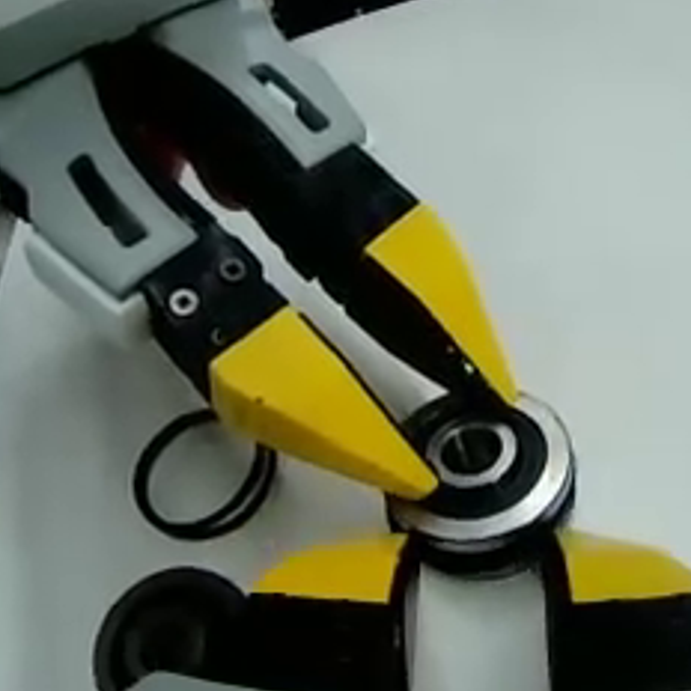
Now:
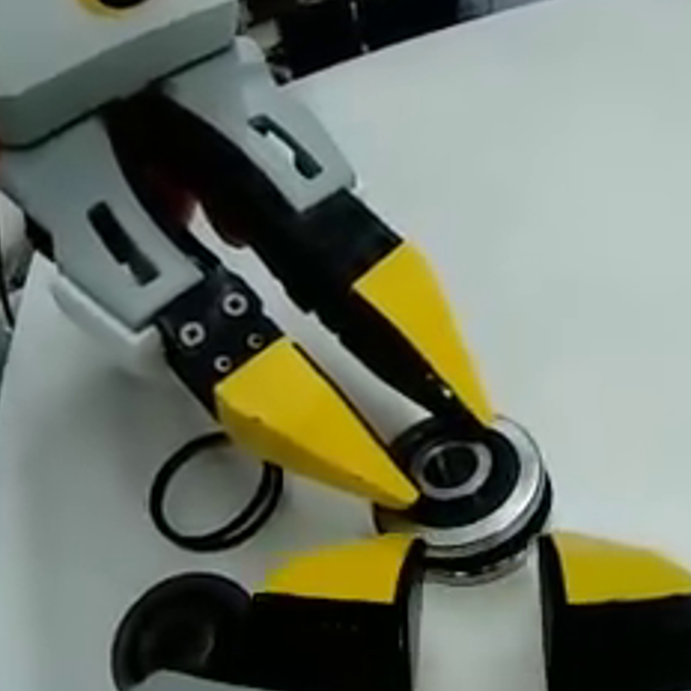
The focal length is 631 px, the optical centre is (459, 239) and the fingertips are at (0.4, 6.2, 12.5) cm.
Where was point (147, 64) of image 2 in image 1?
[140, 4]
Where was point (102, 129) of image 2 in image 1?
[87, 75]
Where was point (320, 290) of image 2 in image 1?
[326, 255]
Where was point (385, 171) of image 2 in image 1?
[391, 131]
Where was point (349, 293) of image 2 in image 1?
[362, 257]
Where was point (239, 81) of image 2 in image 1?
[239, 28]
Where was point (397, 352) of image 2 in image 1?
[413, 323]
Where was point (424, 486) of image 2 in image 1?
[442, 472]
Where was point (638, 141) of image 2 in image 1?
[652, 107]
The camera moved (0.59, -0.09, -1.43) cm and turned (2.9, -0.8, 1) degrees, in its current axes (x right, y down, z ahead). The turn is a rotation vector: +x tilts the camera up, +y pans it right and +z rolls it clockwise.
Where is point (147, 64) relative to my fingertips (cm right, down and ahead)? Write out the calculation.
Same point in image 1: (140, 4)
Lens distortion: too large to triangulate
Estimated depth: about 13.5 cm
Right of the camera: about -7.5 cm
Down from the camera: about -4.2 cm
From the fingertips = (right, down, depth) - fingertips = (-7.5, -4.2, 13.5) - (0.4, 6.2, 12.5) = (-7.9, -10.4, 1.0) cm
Would the fingertips close on that exact spot? no
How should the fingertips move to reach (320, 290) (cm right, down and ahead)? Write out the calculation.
Same point in image 1: (326, 255)
Lens distortion: too large to triangulate
Estimated depth: about 15.4 cm
Right of the camera = (x - centre x) * depth / focal length = (320 - 459) * 15.4 / 631 = -3.4 cm
Down from the camera = (y - centre y) * depth / focal length = (290 - 239) * 15.4 / 631 = 1.2 cm
From the fingertips = (right, down, depth) - fingertips = (-3.4, 1.2, 15.4) - (0.4, 6.2, 12.5) = (-3.8, -5.0, 2.9) cm
Would the fingertips close on that exact spot? no
